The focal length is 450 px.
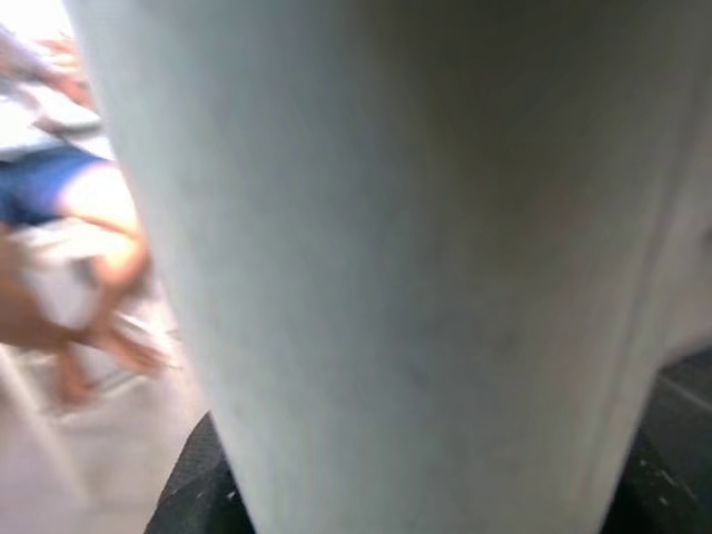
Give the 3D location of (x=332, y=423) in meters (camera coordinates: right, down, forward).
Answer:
(-0.003, 0.021, 0.061)

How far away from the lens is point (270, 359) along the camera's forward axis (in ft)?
0.20

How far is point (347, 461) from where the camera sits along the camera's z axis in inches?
2.46

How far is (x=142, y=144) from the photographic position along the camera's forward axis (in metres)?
0.06

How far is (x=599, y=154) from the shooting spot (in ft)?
0.17

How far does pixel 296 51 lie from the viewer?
0.05m

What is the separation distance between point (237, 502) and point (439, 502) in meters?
0.03

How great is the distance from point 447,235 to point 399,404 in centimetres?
2.3

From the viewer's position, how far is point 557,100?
4.8 centimetres

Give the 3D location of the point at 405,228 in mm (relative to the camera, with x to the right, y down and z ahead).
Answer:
(6, -4, 52)

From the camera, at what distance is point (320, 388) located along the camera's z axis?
0.06 meters

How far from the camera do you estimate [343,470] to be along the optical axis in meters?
0.06

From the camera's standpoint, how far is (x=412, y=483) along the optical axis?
6.3cm

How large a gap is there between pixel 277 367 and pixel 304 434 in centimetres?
1.1

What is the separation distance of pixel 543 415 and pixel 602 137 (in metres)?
0.04

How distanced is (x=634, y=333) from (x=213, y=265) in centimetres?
5.8

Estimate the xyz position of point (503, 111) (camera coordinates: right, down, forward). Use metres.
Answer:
(0.016, -0.016, 0.048)
